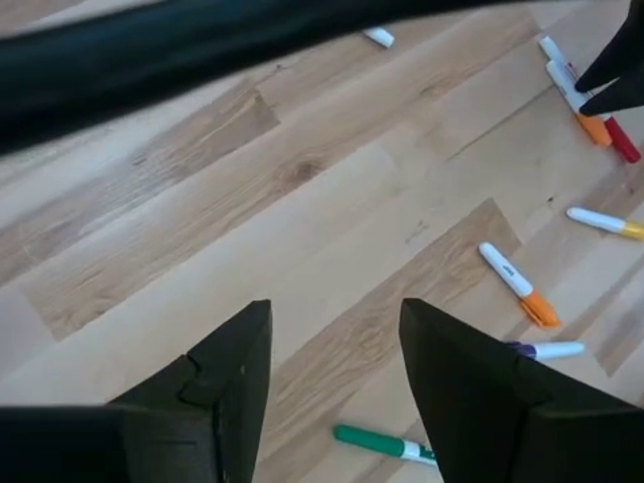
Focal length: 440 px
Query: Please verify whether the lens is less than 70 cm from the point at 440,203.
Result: Yes.
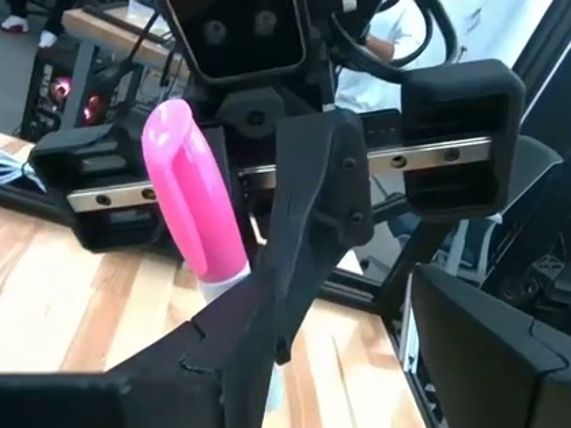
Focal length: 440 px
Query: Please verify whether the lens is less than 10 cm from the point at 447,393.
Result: Yes.
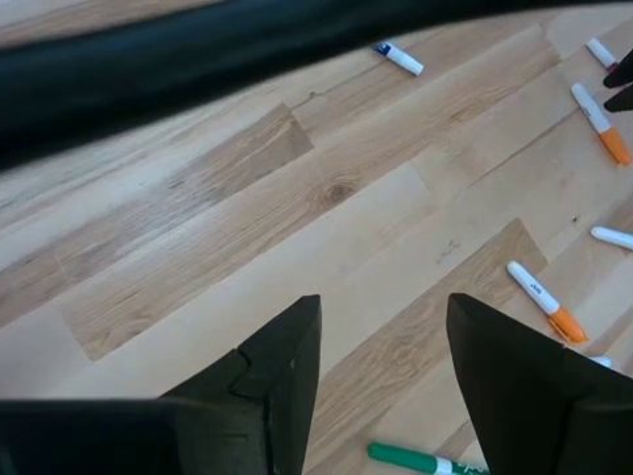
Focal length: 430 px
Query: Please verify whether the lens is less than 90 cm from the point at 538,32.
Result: Yes.
